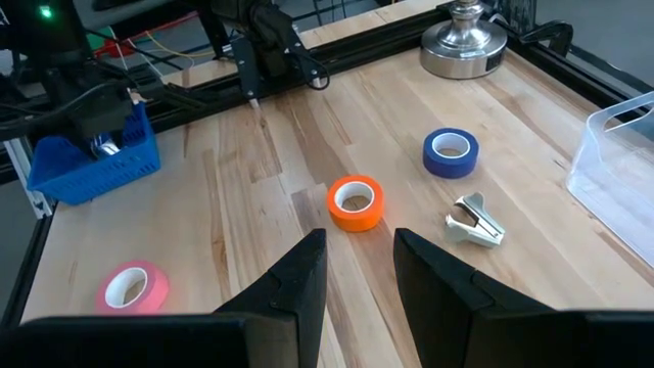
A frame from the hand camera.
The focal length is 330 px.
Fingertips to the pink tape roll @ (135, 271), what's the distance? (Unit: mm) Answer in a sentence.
From the fingertips, the distance to the pink tape roll @ (135, 271) comes to 330 mm.
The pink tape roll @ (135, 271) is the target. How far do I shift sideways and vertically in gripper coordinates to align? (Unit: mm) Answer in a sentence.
Aligning the claw with the pink tape roll @ (135, 271) in the end effector's frame takes 220 mm left and 150 mm down.
